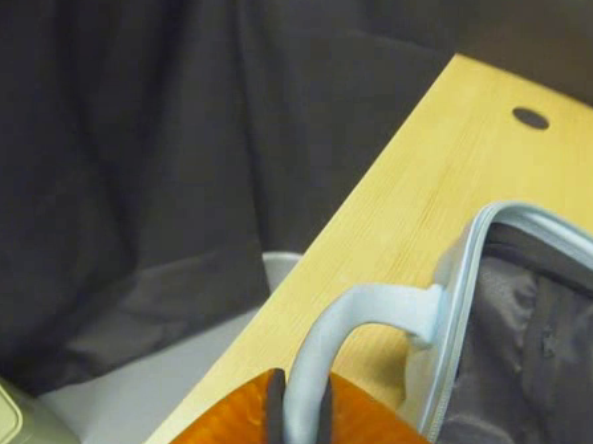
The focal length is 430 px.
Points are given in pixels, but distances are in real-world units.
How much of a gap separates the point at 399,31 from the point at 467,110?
0.219 m

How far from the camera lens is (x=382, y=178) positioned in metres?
0.395

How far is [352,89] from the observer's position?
2.309 ft

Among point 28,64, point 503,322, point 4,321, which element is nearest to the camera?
point 503,322

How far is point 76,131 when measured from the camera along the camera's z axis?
0.496 meters

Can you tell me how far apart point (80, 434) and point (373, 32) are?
3.696 feet

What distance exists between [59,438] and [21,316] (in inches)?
14.20

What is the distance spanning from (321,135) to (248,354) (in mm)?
620

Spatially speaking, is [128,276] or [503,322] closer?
[503,322]

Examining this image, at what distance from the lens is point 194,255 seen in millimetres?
850

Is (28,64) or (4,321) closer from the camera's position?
(28,64)

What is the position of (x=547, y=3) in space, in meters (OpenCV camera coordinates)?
(0.346, -0.342, 0.438)

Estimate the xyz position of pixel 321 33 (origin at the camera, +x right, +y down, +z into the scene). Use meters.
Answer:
(0.040, -0.353, 0.638)

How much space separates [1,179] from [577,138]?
2.438 ft

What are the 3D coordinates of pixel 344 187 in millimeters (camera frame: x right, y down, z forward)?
(101, -83, 892)

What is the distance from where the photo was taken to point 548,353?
240mm

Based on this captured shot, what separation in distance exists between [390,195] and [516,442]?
25.9cm

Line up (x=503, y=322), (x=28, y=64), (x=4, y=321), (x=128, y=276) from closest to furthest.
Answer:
(x=503, y=322), (x=28, y=64), (x=4, y=321), (x=128, y=276)

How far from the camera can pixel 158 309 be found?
0.855 m

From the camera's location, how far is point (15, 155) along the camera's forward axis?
0.429 meters

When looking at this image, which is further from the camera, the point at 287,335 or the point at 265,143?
the point at 265,143

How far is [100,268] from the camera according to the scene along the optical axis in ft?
2.211

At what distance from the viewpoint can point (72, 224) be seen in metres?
0.572
